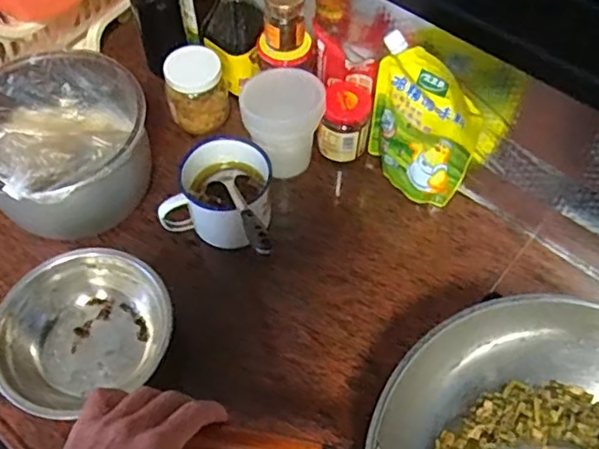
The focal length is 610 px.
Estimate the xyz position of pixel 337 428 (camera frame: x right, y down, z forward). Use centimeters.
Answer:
(4.0, 21.7, 64.3)

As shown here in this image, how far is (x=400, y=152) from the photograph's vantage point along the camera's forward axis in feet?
2.524

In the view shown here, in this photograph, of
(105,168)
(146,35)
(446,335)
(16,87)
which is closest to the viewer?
(446,335)

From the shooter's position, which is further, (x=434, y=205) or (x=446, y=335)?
(x=434, y=205)

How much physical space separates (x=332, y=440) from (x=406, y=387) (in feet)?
0.478

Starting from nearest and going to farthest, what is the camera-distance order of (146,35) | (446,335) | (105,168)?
(446,335), (105,168), (146,35)

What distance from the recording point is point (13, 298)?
650mm

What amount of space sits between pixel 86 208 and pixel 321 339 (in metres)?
0.329

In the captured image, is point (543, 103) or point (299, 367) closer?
point (299, 367)

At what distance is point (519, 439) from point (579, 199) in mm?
278

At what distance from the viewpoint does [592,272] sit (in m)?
0.742

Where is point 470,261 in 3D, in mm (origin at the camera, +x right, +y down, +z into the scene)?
(209, 45, 744)

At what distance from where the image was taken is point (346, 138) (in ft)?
2.538

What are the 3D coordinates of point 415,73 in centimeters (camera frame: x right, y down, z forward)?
(13.1, -17.1, 68.6)

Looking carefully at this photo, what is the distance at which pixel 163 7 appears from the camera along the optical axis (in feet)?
2.659

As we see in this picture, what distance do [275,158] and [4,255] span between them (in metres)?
0.357

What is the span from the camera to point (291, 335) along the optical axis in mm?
696

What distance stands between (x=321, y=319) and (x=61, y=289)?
0.299 m

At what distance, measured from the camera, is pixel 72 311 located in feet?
2.285

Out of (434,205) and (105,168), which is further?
(434,205)

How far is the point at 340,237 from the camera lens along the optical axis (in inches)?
30.16

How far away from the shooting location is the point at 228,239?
741 millimetres

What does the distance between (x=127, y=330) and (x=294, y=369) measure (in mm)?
199
